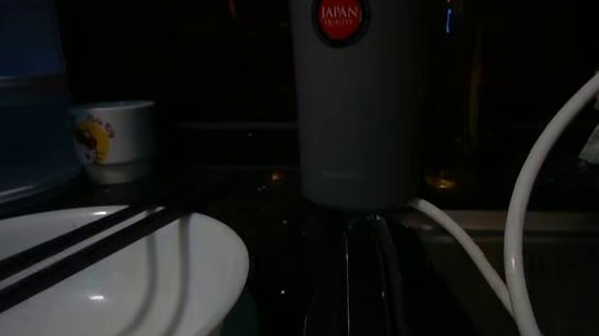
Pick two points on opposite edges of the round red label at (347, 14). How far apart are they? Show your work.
Physical size ≈ 4.1 cm
Edge pixels: (315, 14), (367, 14)
Size in the image = 367 − 315 = 52 px
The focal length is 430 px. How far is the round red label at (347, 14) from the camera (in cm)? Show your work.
Depth = focal length × physical size / size in the image = 430 × 4.1 / 52 = 33.9 cm
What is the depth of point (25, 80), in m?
0.388
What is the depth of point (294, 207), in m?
0.381
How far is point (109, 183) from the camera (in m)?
0.453
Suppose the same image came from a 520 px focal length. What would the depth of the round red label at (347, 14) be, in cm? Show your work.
Depth = focal length × physical size / size in the image = 520 × 4.1 / 52 = 41.0 cm
